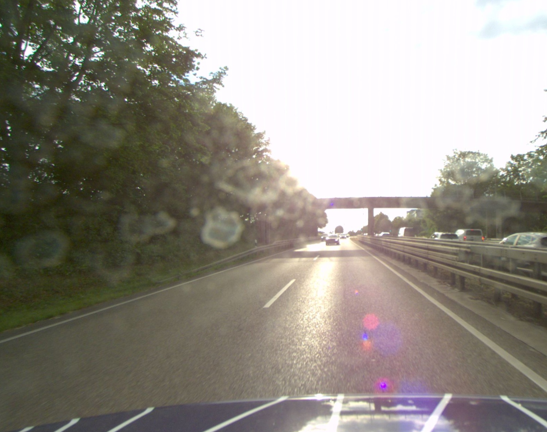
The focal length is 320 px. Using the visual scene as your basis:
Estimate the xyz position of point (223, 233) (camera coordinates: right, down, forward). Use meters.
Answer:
(-4.04, 1.67, 30.28)

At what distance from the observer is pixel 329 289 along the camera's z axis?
902 centimetres

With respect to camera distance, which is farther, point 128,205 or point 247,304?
point 128,205

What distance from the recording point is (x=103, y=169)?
48.8 feet

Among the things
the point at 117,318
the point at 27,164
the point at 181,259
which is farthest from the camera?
the point at 181,259

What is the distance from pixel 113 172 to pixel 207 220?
12101 mm

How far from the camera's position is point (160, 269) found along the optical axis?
17.4 meters

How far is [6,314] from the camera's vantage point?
9.69 metres

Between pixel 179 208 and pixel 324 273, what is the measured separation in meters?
12.2

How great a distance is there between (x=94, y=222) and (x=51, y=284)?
3.98 meters

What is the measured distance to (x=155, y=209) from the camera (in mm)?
19891

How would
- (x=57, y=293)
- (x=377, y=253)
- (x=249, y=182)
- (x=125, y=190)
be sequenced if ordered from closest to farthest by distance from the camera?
1. (x=57, y=293)
2. (x=125, y=190)
3. (x=377, y=253)
4. (x=249, y=182)

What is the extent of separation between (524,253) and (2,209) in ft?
49.3

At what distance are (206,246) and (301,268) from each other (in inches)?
462

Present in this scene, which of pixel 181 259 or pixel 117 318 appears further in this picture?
pixel 181 259

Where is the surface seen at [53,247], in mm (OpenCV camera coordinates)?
(-7859, 1237, 13820)

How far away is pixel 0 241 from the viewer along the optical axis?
12.2 meters

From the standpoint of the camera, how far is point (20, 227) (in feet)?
41.7

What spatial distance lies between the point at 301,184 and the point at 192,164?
39.4 metres

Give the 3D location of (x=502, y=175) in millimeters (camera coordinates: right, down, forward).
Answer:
(34095, -6253, 41634)

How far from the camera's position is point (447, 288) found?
796 centimetres

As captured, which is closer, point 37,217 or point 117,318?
point 117,318

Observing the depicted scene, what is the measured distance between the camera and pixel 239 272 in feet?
47.6
